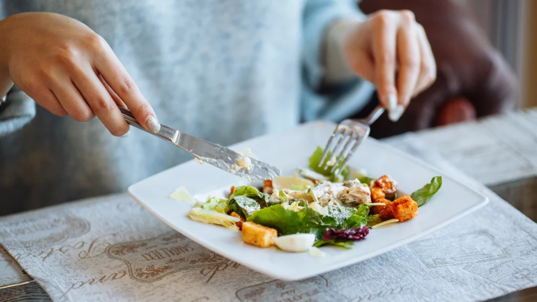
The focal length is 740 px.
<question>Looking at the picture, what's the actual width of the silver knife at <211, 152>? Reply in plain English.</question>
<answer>0.019m or so.</answer>
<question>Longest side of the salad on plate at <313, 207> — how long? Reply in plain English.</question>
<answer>That's around 0.215m.</answer>
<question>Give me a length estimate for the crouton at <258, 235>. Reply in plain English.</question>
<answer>0.026m, roughly.</answer>
